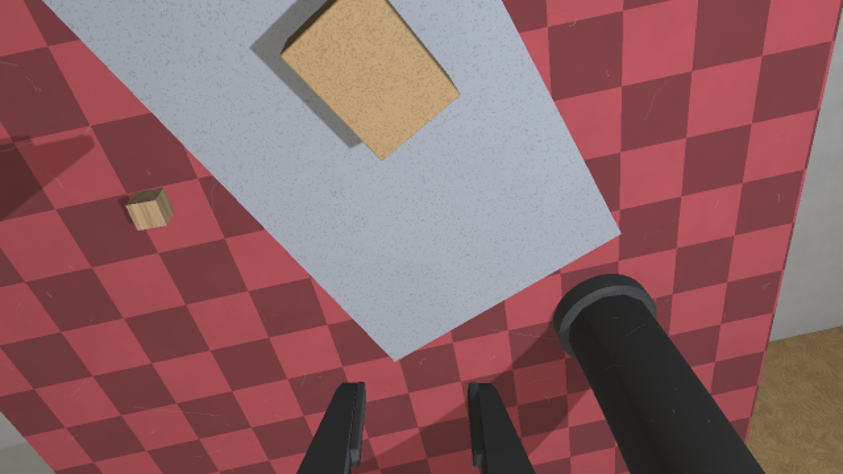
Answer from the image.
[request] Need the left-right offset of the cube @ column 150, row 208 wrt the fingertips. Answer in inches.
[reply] left: 7.3 in
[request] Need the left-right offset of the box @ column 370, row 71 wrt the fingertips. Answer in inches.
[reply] left: 1.1 in
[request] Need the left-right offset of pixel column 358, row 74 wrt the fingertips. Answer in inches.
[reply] left: 1.4 in
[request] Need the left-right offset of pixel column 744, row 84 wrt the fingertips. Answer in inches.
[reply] right: 9.5 in
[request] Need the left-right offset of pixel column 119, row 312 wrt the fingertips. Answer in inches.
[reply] left: 9.6 in
